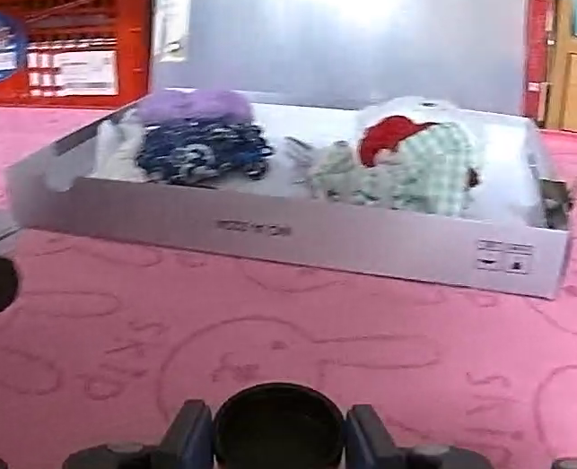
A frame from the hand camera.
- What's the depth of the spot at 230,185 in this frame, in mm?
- approx. 422 mm
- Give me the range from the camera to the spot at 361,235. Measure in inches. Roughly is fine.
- approx. 12 in
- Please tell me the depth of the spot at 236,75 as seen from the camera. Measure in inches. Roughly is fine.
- approx. 22 in
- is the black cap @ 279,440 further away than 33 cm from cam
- no
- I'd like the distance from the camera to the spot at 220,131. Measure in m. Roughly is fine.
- approx. 0.44 m
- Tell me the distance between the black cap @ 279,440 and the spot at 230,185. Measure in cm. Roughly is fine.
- approx. 30 cm
